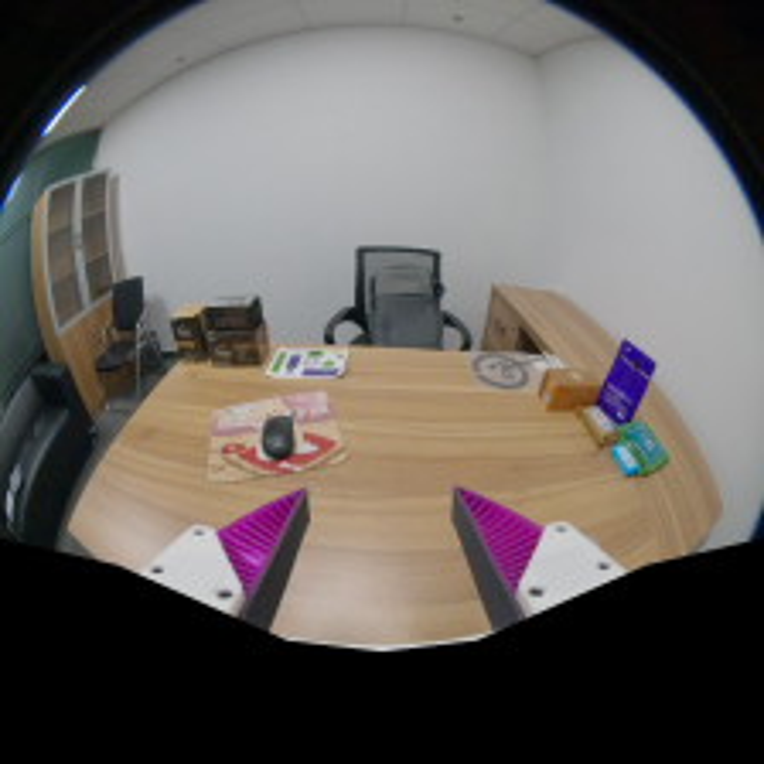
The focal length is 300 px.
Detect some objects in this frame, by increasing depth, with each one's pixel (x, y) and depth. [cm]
- black computer mouse: [277, 431]; 50.3 cm
- purple box: [632, 370]; 51.4 cm
- brown cardboard box: [561, 387]; 58.4 cm
- brown cardboard box: [189, 322]; 65.6 cm
- brown cardboard box: [226, 346]; 68.5 cm
- wooden cabinet: [506, 329]; 128.9 cm
- black office chair: [397, 291]; 132.6 cm
- black chair: [373, 264]; 138.9 cm

